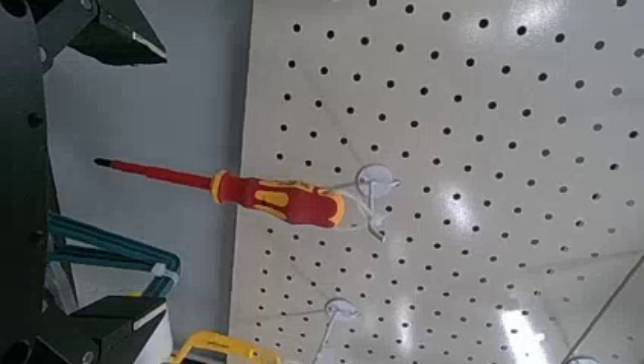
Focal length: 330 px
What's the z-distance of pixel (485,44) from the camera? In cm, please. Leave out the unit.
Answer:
25.8
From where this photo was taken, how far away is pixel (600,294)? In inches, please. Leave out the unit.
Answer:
13.1
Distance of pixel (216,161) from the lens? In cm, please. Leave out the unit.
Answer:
36.6
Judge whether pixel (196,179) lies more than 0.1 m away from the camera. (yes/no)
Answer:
yes
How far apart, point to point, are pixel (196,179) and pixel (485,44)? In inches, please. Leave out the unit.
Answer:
9.8
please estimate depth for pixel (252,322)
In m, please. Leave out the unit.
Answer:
0.422
